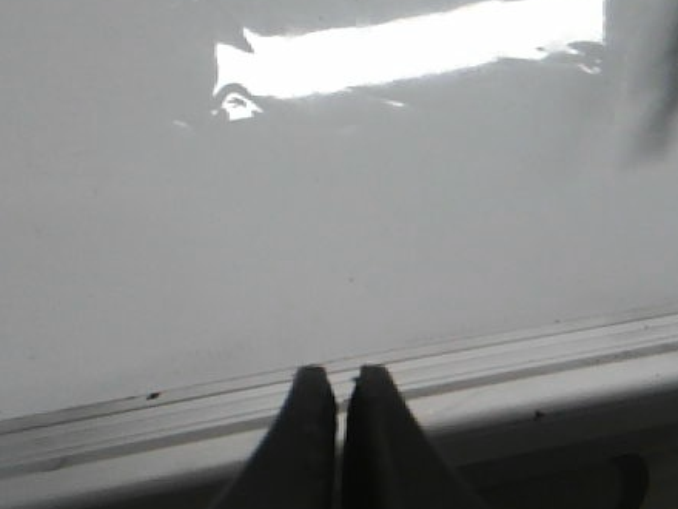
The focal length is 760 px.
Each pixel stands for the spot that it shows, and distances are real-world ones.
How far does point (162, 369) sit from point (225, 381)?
0.014m

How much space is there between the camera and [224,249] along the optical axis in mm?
172

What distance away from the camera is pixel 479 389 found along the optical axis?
173mm

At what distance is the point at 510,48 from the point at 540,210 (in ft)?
0.143

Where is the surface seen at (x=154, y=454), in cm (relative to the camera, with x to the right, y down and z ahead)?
(-3.8, 4.1, 16.0)

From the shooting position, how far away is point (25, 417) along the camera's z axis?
160 millimetres

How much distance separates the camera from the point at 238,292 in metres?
0.171

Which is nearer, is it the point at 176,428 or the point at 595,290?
the point at 176,428

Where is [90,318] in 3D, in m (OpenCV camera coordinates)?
(-0.053, 0.014, 0.165)

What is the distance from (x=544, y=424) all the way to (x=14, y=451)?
11.0 cm

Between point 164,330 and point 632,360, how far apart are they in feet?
0.352

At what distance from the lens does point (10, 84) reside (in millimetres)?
172

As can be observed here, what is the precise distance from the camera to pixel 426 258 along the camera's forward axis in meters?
0.179

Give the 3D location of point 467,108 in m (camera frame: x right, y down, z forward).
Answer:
(0.032, -0.037, 0.189)

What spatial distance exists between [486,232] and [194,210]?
2.73 inches

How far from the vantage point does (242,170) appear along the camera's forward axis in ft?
0.580

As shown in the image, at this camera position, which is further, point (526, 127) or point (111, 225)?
point (526, 127)

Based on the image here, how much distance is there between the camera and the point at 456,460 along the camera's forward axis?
0.165 metres

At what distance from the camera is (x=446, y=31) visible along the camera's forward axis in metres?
0.193

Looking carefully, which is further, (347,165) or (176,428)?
(347,165)
